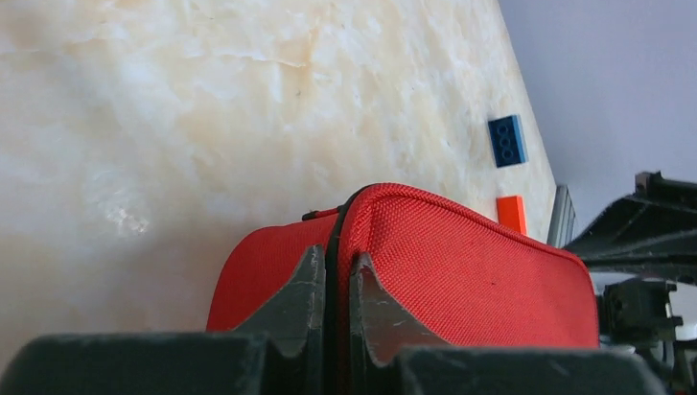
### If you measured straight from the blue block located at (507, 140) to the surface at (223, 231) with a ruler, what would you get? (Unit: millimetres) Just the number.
439

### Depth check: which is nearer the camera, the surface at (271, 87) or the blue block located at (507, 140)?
surface at (271, 87)

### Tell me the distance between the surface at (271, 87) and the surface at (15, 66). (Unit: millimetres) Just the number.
128

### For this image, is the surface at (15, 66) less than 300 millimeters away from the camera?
yes

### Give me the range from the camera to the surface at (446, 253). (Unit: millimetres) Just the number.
182

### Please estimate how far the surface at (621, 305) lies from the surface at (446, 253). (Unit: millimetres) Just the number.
549

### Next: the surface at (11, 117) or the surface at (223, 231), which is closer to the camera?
surface at (11, 117)

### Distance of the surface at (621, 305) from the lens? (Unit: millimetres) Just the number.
589

